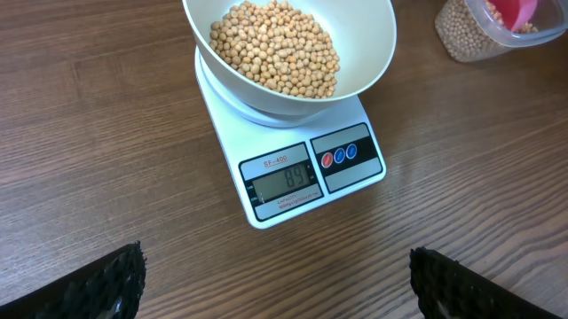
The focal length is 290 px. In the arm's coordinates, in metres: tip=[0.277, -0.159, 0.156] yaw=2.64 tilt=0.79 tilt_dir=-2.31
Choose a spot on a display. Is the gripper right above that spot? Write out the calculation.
Display: at (272, 185)
Where the gripper would land: (238, 255)
Gap right in the image ≈ 0.025 m
Gap up in the image ≈ 0.058 m
Image right, in the arm's axes = (cos(yaw), sin(yaw)) = (cos(2.64), sin(2.64)) = (-0.877, 0.481)
Image up, in the arm's axes = (-sin(yaw), cos(yaw)) = (-0.481, -0.877)
Move = gap right · image right + gap up · image up = 0.025 · (-0.877, 0.481) + 0.058 · (-0.481, -0.877) = (-0.050, -0.039) m
Goal = tip + move = (0.277, -0.159) + (-0.050, -0.039) = (0.227, -0.198) m
Length of the move = √((-0.050)² + (-0.039)²) = 0.063 m
Lined up (within 0.02 m)? 0.063 ≥ 0.02, so no
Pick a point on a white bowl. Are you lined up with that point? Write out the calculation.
White bowl: at (358, 21)
Where the gripper would land: (238, 255)
Gap right in the image ≈ 0.091 m
Gap up in the image ≈ 0.205 m
Image right, in the arm's axes = (cos(yaw), sin(yaw)) = (cos(2.64), sin(2.64)) = (-0.877, 0.481)
Image up, in the arm's axes = (-sin(yaw), cos(yaw)) = (-0.481, -0.877)
Move = gap right · image right + gap up · image up = 0.091 · (-0.877, 0.481) + 0.205 · (-0.481, -0.877) = (-0.178, -0.136) m
Goal = tip + move = (0.277, -0.159) + (-0.178, -0.136) = (0.099, -0.295) m
Length of the move = √((-0.178)² + (-0.136)²) = 0.224 m
Lined up (within 0.02 m)? 0.224 ≥ 0.02, so no
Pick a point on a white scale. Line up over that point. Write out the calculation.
White scale: at (303, 159)
Where the gripper would land: (238, 255)
Gap right in the image ≈ 0.053 m
Gap up in the image ≈ 0.085 m
Image right, in the arm's axes = (cos(yaw), sin(yaw)) = (cos(2.64), sin(2.64)) = (-0.877, 0.481)
Image up, in the arm's axes = (-sin(yaw), cos(yaw)) = (-0.481, -0.877)
Move = gap right · image right + gap up · image up = 0.053 · (-0.877, 0.481) + 0.085 · (-0.481, -0.877) = (-0.087, -0.049) m
Goal = tip + move = (0.277, -0.159) + (-0.087, -0.049) = (0.190, -0.208) m
Length of the move = √((-0.087)² + (-0.049)²) = 0.100 m
Already lined up (within 0.02 m)? 0.100 ≥ 0.02, so no
